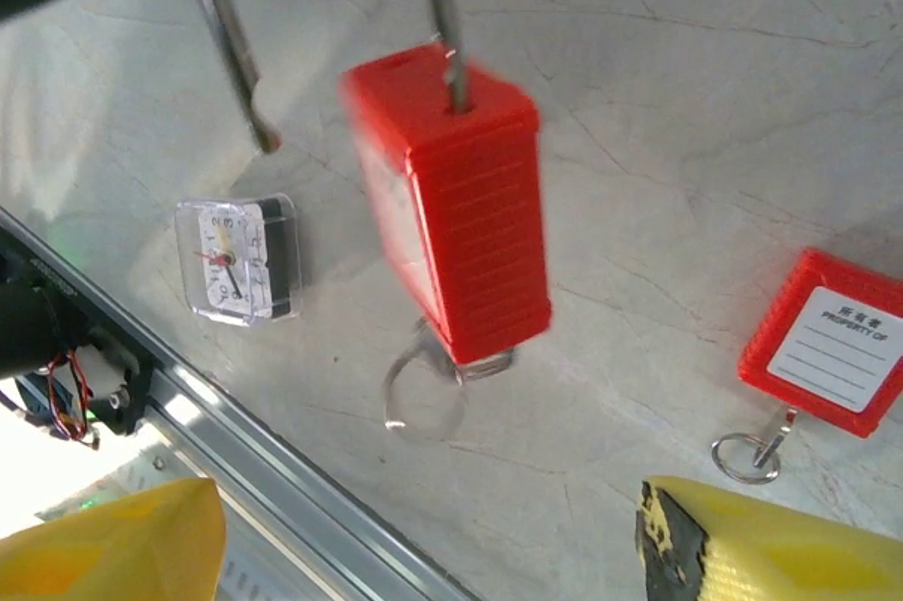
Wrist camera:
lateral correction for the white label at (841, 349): Right.
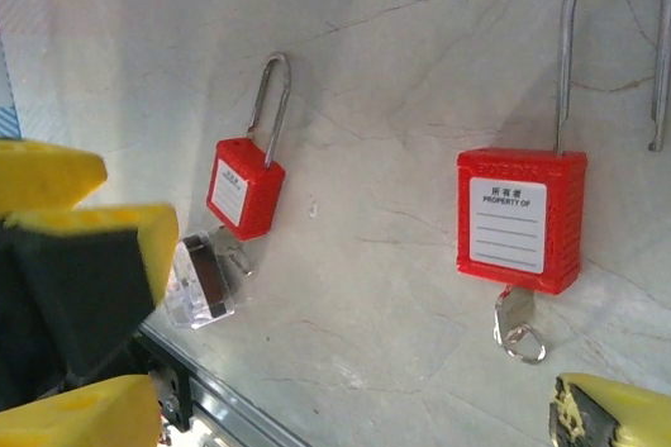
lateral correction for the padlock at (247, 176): Left.
